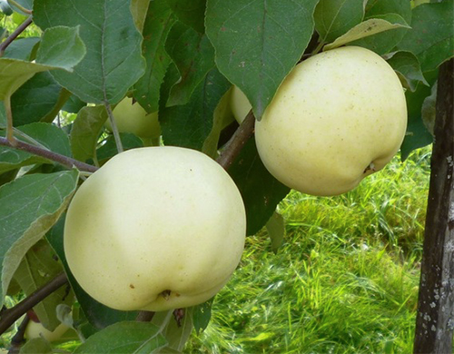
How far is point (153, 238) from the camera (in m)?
0.48
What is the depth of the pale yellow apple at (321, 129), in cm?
51.2
